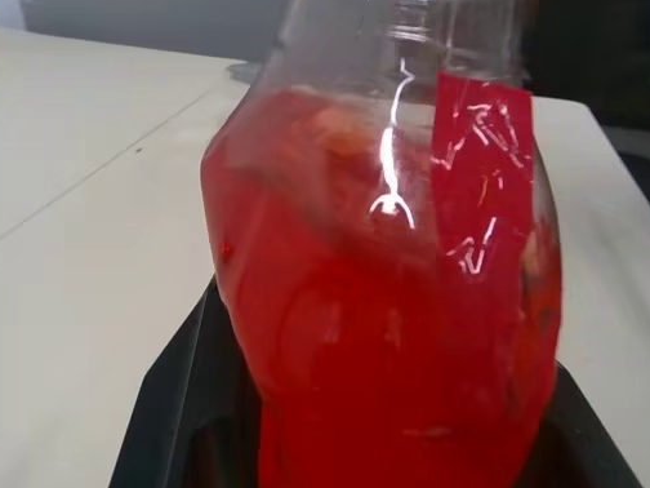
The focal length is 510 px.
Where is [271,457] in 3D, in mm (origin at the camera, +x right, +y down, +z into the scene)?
(-7, 27, 65)

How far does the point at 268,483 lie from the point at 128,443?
0.019 meters

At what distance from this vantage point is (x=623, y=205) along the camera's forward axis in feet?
1.241

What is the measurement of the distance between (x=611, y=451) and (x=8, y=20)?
2.908 feet

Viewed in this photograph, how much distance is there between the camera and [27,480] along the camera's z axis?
0.173 meters

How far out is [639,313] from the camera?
27.8 centimetres

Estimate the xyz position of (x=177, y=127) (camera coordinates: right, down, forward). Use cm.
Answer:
(-13.0, -10.3, 43.9)

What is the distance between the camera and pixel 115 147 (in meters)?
0.394

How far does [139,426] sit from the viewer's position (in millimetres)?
60

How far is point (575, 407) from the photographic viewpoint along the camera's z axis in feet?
0.228

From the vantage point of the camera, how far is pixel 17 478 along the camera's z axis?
173 millimetres

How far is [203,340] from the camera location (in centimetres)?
6.8

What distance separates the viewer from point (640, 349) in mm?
255

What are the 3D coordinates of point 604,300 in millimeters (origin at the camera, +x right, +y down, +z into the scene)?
(150, 30, 284)

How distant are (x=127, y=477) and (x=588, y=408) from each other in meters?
0.059
